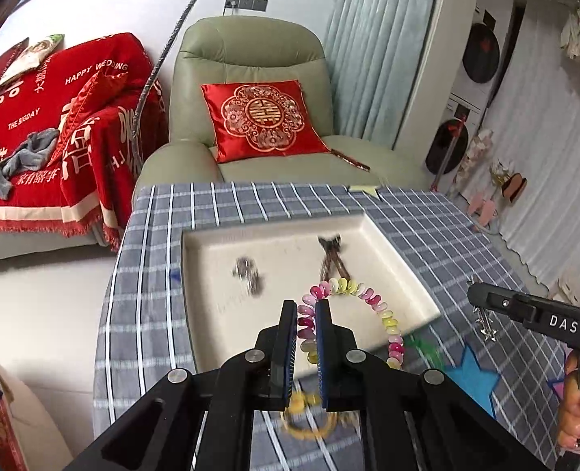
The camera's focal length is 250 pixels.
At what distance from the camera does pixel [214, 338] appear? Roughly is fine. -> 0.24m.
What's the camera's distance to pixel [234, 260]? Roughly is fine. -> 0.32m.
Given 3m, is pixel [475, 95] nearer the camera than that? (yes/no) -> Yes.
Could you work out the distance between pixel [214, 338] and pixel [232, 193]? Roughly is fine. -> 0.28m.
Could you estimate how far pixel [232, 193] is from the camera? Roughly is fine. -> 0.45m.
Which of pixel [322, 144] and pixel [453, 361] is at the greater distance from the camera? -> Pixel [322, 144].
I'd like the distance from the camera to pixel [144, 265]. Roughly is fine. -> 0.29m.
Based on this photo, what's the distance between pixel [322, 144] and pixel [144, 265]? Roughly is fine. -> 0.81m.
